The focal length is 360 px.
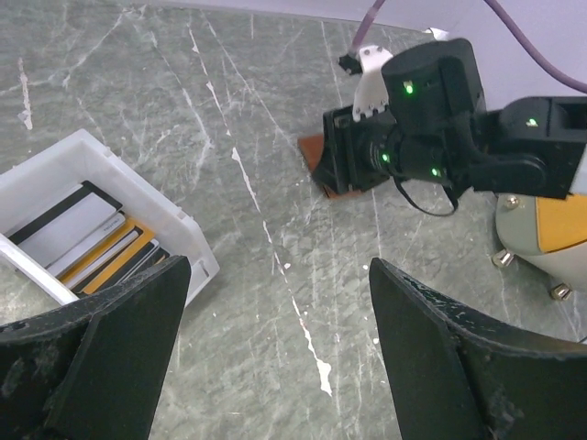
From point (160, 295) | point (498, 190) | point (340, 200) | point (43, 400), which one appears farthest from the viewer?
point (340, 200)

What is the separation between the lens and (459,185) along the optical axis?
32.6 centimetres

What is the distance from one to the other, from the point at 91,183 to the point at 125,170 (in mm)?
74

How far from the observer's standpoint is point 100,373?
0.290ft

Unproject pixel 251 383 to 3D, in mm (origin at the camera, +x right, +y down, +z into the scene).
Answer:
(-41, 164, 364)

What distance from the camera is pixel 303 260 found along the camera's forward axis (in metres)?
0.448

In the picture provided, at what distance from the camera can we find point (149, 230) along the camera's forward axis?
37.5 centimetres

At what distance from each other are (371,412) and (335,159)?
0.287 metres

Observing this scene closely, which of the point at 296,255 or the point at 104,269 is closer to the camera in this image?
the point at 104,269

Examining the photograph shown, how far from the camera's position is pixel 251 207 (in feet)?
1.489

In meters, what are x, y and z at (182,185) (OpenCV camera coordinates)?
(-0.132, -0.044, 0.431)

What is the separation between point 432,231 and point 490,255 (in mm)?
117

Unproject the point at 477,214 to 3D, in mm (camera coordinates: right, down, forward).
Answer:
(320, -14, 618)

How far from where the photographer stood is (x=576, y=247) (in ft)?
1.465

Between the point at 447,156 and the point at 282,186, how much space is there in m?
0.228

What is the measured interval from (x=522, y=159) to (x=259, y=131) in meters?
0.339

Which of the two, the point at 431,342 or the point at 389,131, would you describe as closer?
the point at 431,342

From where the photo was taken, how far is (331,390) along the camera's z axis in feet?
1.281

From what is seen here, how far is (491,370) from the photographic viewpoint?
0.226 ft

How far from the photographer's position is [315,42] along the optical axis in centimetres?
66.1

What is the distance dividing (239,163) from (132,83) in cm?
17.5

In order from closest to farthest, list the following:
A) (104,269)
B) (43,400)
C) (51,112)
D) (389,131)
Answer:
(43,400), (104,269), (389,131), (51,112)
